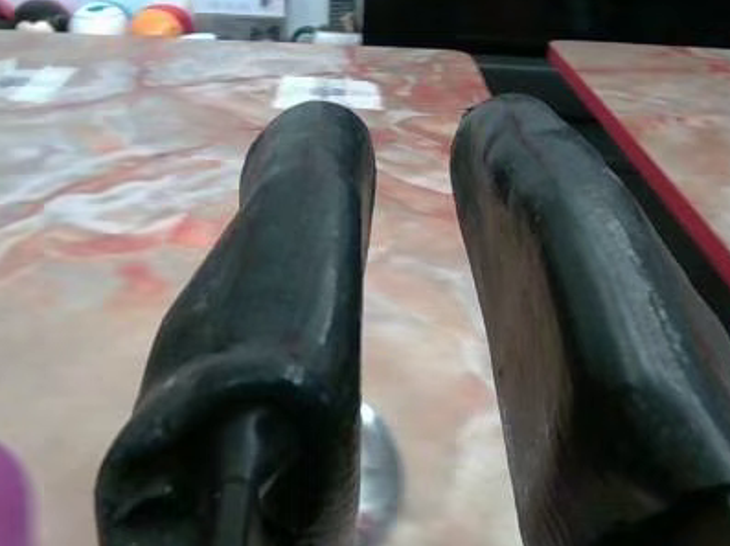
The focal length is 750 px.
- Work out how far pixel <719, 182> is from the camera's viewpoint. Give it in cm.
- 53.2 centimeters
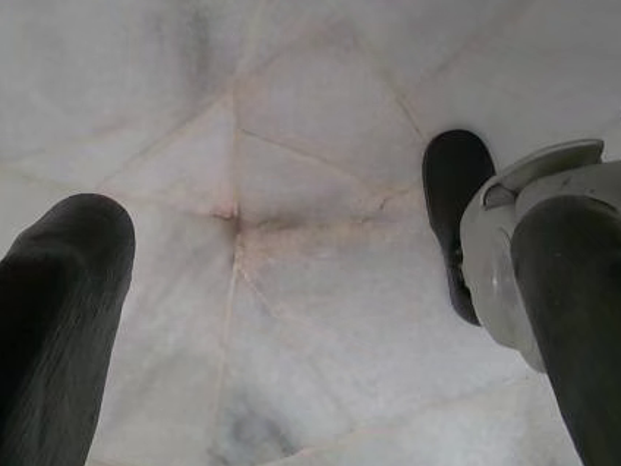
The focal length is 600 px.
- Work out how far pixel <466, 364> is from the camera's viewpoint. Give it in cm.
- 61.4 centimeters
